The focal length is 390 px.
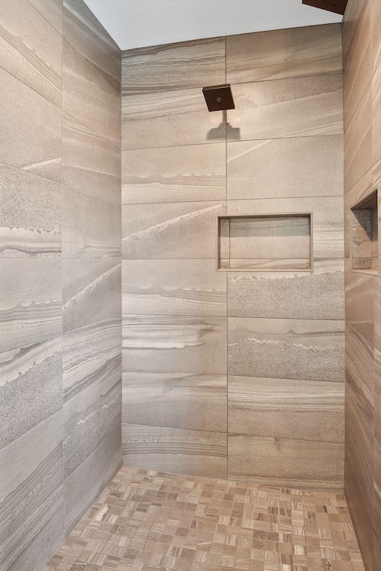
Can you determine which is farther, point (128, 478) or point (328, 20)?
point (128, 478)

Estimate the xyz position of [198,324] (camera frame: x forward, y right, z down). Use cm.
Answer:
(205, 4, 20)

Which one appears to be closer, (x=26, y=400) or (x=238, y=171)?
(x=26, y=400)

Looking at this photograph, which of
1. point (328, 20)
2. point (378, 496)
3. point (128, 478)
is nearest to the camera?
point (378, 496)

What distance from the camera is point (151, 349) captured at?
7.01 ft

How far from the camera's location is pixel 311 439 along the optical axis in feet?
6.38

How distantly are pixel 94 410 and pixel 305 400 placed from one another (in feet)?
3.33

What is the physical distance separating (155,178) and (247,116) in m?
0.58

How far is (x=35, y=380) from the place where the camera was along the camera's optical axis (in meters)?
1.43

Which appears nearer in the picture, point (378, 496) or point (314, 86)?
point (378, 496)

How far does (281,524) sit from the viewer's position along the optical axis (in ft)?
5.63

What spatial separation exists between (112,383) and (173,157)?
48.3 inches

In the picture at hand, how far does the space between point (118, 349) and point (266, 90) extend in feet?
5.09

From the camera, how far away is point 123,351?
2.18 meters

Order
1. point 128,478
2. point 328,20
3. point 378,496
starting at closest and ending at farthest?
1. point 378,496
2. point 328,20
3. point 128,478

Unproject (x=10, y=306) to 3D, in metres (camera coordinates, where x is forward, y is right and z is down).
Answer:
(1.30, -0.58, 0.06)

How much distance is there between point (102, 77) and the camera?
1.89 meters

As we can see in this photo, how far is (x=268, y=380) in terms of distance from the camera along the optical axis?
6.48 feet

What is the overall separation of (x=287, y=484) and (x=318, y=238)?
123 centimetres

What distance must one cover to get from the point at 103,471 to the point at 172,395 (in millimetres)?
476

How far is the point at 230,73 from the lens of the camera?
76.1 inches

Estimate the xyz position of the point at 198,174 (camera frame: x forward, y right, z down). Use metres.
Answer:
(2.00, 0.04, -0.59)

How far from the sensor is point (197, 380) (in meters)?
2.08
